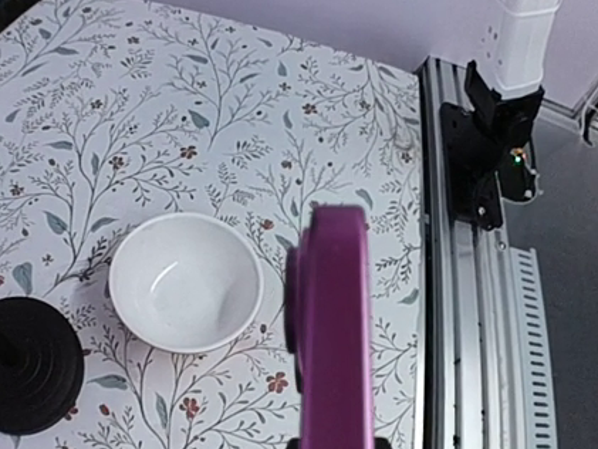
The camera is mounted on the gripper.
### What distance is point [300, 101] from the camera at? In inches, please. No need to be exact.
about 23 inches

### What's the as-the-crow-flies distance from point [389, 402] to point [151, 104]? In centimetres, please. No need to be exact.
about 40 centimetres

